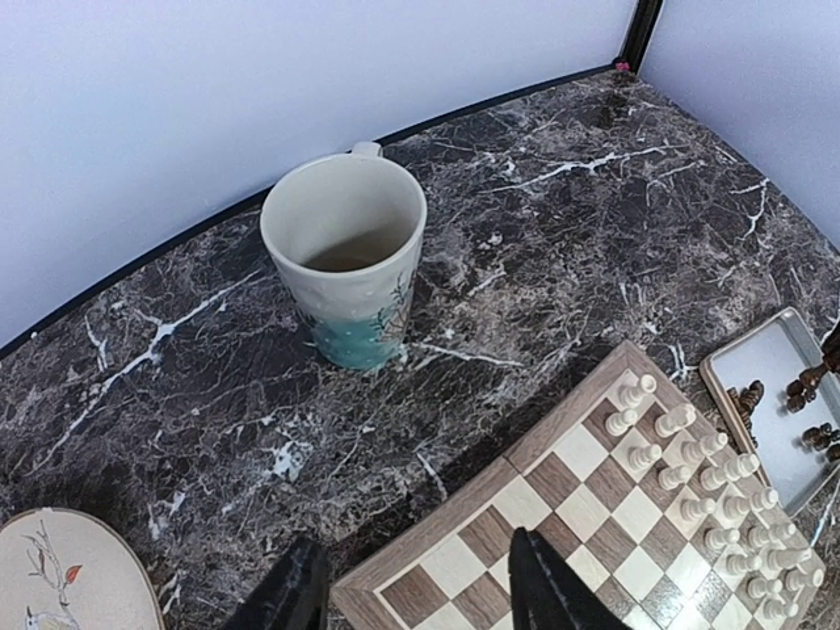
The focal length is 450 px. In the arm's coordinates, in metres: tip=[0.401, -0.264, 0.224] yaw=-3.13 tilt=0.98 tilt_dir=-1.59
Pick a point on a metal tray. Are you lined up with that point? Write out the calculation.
Metal tray: at (771, 355)
Where the gripper would land if lowered vertically: (406, 563)
Gap right in the picture ≈ 0.365 m
Gap up in the picture ≈ 0.146 m
Picture right, in the arm's axes = (cos(yaw), sin(yaw)) = (cos(-3.13), sin(-3.13)) = (-1.000, -0.012)
Picture up, in the arm's axes = (-sin(yaw), cos(yaw)) = (0.012, -1.000)
Move = gap right × picture right + gap up × picture up = 0.365 × (-1.000, -0.012) + 0.146 × (0.012, -1.000) = (-0.363, -0.150) m
Target = tip + move = (0.401, -0.264) + (-0.363, -0.150) = (0.038, -0.414) m
Distance to move = √((-0.363)² + (-0.150)²) = 0.393 m
Lined up (within 0.02 m)? 0.393 ≥ 0.02, so no
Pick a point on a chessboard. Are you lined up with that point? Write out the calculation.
Chessboard: at (567, 482)
Where the gripper would land if lowered vertically: (406, 563)
Gap right in the picture ≈ 0.108 m
Gap up in the picture ≈ 0.048 m
Picture right, in the arm's axes = (cos(yaw), sin(yaw)) = (cos(-3.13), sin(-3.13)) = (-1.000, -0.012)
Picture up, in the arm's axes = (-sin(yaw), cos(yaw)) = (0.012, -1.000)
Move = gap right × picture right + gap up × picture up = 0.108 × (-1.000, -0.012) + 0.048 × (0.012, -1.000) = (-0.107, -0.049) m
Target = tip + move = (0.401, -0.264) + (-0.107, -0.049) = (0.294, -0.313) m
Distance to move = √((-0.107)² + (-0.049)²) = 0.118 m
Lined up (within 0.02 m)? 0.118 ≥ 0.02, so no
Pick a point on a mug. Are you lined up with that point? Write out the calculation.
Mug: at (343, 222)
Where the gripper would land if lowered vertically: (406, 563)
Gap right in the picture ≈ -0.043 m
Gap up in the picture ≈ 0.208 m
Picture right, in the arm's axes = (cos(yaw), sin(yaw)) = (cos(-3.13), sin(-3.13)) = (-1.000, -0.012)
Picture up, in the arm's axes = (-sin(yaw), cos(yaw)) = (0.012, -1.000)
Move = gap right × picture right + gap up × picture up = -0.043 × (-1.000, -0.012) + 0.208 × (0.012, -1.000) = (0.045, -0.207) m
Target = tip + move = (0.401, -0.264) + (0.045, -0.207) = (0.446, -0.471) m
Distance to move = √(0.045² + (-0.207)²) = 0.212 m
Lined up (within 0.02 m)? 0.212 ≥ 0.02, so no
